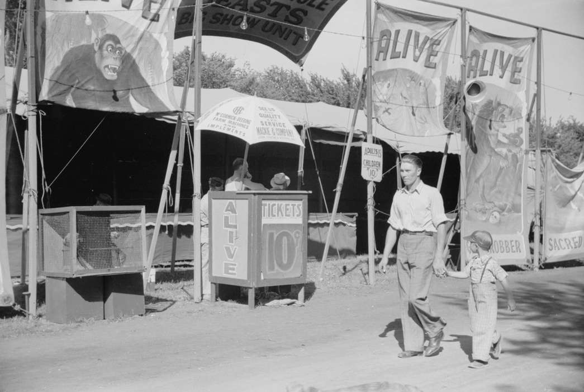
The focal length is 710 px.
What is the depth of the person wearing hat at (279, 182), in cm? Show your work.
Endpoints: (270, 181), (290, 181)
Physical span ≈ 32.5 cm
Span in the image = 290 − 270 = 20 px
Distance from the camera = focal length × physical span ÷ span in the image = 710 × 32.5 ÷ 20 = 1153.8 cm
